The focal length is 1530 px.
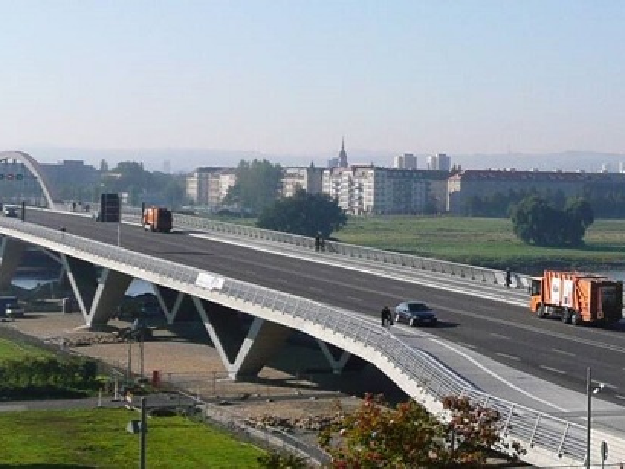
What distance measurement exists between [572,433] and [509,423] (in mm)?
2159

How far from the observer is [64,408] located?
192 feet

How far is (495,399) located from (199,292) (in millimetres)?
34634

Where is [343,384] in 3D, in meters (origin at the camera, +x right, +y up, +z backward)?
(1.28, -6.26, -63.86)

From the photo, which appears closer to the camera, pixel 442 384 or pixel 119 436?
pixel 442 384

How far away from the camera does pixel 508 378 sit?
44.0 m

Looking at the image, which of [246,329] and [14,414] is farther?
[246,329]

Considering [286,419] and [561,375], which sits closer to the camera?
[561,375]

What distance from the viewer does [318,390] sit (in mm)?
63344

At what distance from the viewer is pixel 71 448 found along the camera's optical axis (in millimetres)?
47905

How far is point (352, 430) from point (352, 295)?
45.9 metres

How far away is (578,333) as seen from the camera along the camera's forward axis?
188 feet

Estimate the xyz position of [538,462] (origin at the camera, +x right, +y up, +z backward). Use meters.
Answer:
(4.85, -4.90, -32.57)

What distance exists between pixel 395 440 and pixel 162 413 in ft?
101

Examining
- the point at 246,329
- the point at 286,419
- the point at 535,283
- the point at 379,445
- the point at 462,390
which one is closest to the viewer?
the point at 379,445

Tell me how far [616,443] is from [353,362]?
34925mm

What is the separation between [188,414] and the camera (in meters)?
55.5

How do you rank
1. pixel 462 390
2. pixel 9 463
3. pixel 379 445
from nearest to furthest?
pixel 379 445, pixel 462 390, pixel 9 463

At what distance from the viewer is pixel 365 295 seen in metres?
72.3

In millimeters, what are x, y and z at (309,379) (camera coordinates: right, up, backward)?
(-128, -6324, -66694)

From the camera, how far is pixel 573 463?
3125 centimetres

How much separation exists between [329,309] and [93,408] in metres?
10.2

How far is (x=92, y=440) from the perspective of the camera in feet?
162
